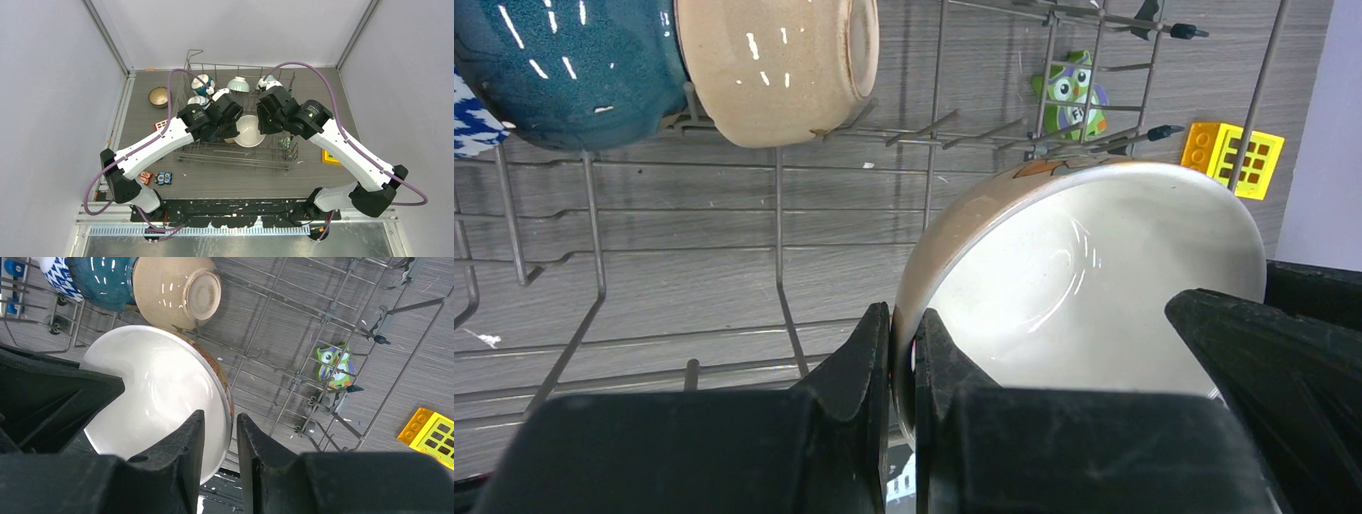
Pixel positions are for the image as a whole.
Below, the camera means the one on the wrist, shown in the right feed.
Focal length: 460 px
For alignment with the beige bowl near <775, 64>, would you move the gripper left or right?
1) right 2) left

2

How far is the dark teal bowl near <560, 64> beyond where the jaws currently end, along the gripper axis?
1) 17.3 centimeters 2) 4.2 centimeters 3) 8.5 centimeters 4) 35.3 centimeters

3

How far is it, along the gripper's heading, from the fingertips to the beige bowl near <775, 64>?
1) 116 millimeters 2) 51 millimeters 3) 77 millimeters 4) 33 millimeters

1

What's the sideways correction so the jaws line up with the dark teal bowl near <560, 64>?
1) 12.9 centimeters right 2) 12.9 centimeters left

2

